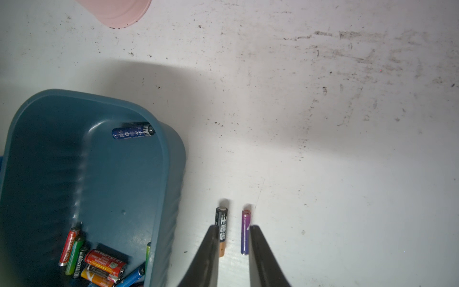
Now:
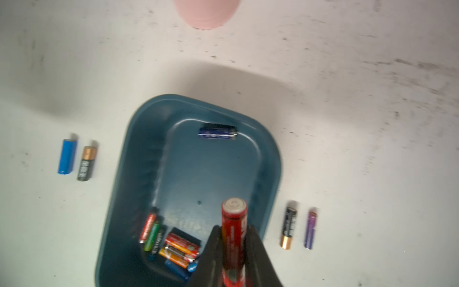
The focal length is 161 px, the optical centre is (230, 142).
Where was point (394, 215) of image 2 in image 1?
[339, 204]
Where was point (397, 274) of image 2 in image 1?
[354, 277]
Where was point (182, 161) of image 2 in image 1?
[104, 166]
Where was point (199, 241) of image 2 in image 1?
[126, 256]
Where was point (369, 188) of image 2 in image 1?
[306, 175]
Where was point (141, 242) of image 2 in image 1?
[62, 264]
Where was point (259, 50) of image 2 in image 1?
[175, 41]
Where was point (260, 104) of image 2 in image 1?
[180, 96]
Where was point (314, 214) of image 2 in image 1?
[247, 212]
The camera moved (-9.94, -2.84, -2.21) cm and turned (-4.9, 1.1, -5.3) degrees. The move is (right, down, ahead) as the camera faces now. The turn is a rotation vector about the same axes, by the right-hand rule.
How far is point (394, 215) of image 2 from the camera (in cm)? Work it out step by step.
Match in image 1: (339, 204)
Lens distortion: small, but non-square pixels can throw off triangulation
Depth ≈ 20.5 cm
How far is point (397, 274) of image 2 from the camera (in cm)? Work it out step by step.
Match in image 1: (354, 277)
Lens distortion: small, but non-square pixels can throw off triangulation
Depth ≈ 20.8 cm
